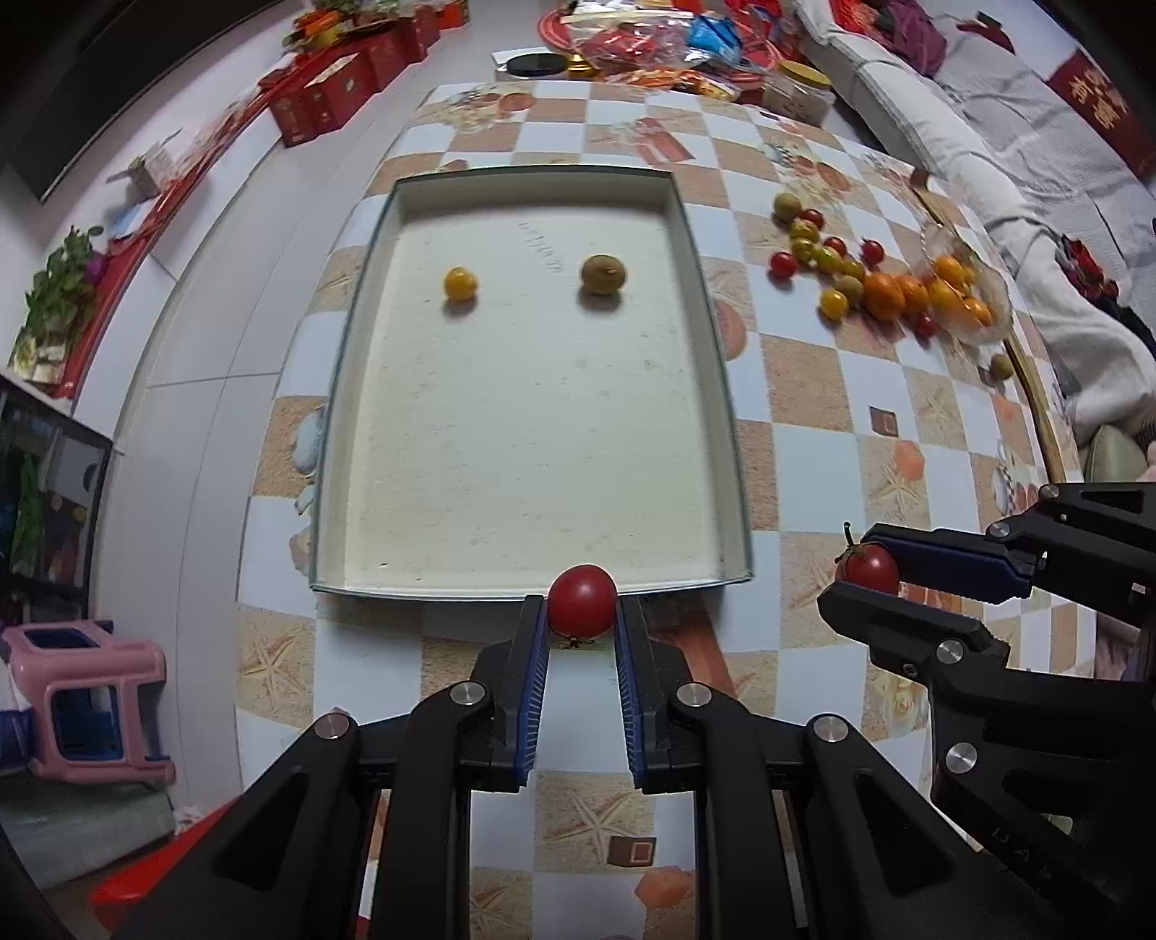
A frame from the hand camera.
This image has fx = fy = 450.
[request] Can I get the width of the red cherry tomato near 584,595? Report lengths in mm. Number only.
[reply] 19
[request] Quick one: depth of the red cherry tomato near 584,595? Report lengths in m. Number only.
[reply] 0.117
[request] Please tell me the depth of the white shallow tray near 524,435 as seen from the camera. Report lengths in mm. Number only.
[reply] 242
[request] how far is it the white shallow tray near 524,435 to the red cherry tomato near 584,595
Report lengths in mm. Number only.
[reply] 142
